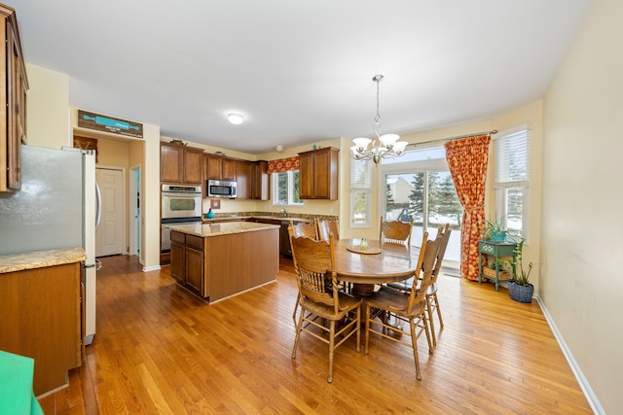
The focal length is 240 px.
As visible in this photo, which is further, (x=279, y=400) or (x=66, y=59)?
(x=66, y=59)

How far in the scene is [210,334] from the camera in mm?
2234

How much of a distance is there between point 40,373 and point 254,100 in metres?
3.06

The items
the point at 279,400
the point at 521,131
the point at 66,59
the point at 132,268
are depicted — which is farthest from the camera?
the point at 132,268

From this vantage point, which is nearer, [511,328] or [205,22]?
[205,22]

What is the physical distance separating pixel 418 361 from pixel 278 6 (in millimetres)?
2641

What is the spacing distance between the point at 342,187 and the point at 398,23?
318 centimetres

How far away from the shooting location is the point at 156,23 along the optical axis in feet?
5.78

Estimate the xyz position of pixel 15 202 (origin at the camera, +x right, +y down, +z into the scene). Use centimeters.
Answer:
(-209, -3, 168)

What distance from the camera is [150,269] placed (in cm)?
412

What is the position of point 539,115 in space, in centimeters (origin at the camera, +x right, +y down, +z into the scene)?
(287, -116, 301)

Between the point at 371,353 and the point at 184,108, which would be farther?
the point at 184,108

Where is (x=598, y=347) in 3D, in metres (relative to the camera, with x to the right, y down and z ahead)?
(1.77, 0.87, 1.48)

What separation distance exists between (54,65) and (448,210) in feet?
17.6

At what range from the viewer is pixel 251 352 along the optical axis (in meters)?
1.99

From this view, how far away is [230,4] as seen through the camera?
158 centimetres

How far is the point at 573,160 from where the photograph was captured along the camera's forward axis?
77.0 inches

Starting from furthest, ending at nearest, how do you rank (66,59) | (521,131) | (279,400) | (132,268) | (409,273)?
(132,268), (521,131), (66,59), (409,273), (279,400)

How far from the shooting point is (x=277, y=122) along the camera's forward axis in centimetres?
397

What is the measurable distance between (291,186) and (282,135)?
4.94 ft

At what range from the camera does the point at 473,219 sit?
366 cm

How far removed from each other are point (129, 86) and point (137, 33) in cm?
115

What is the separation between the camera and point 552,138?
8.40 feet
